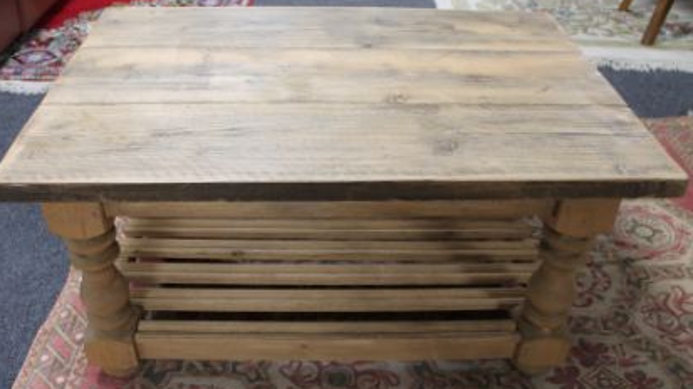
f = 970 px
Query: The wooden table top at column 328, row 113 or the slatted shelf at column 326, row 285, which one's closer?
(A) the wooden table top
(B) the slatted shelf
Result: (A) the wooden table top
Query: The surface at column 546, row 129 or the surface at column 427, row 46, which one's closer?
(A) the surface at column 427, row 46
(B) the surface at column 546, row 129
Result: (B) the surface at column 546, row 129
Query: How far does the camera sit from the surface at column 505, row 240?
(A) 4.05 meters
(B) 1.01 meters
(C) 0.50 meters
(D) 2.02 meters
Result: (D) 2.02 meters
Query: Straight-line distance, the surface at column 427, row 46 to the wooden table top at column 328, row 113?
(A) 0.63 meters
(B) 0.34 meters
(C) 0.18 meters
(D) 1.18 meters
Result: (B) 0.34 meters
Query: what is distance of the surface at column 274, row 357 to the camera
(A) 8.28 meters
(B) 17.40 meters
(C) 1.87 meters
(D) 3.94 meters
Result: (C) 1.87 meters
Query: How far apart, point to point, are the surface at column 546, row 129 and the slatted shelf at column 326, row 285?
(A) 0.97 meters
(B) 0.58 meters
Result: (B) 0.58 meters
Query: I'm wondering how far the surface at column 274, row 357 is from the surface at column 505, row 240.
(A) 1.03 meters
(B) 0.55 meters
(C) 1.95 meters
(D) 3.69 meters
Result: (B) 0.55 meters
